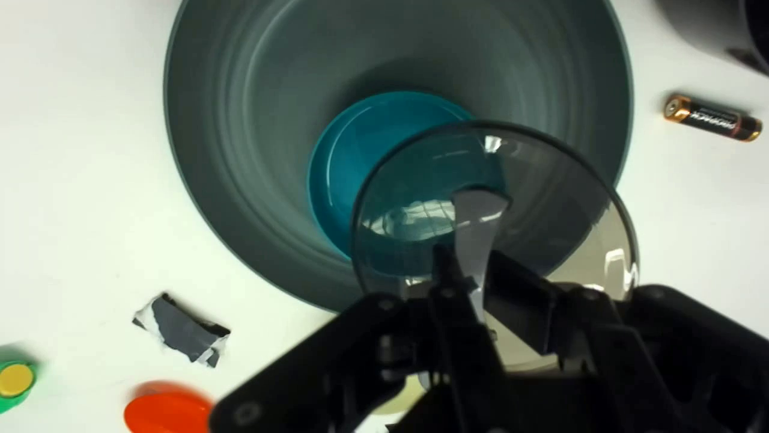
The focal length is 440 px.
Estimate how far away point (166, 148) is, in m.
0.291
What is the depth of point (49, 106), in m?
0.283
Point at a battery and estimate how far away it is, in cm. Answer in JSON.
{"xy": [714, 118], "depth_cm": 23.5}
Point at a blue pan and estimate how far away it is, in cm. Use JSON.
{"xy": [354, 150], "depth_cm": 27.1}
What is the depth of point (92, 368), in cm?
42.0
